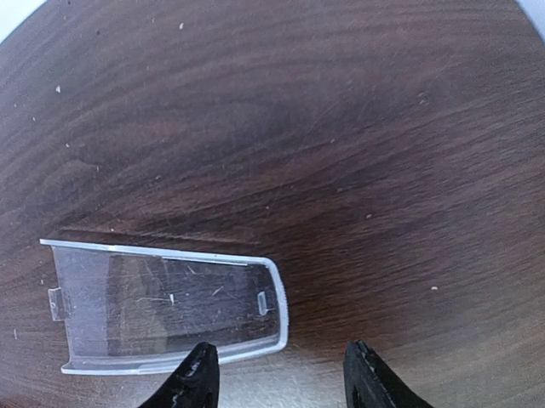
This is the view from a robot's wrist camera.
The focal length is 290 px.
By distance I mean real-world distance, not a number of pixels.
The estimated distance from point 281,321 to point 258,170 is 0.066 m.
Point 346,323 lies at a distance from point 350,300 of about 0.010 m.
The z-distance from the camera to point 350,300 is 0.112 m.
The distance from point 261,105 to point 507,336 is 0.161 m.
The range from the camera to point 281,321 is 0.115 m.
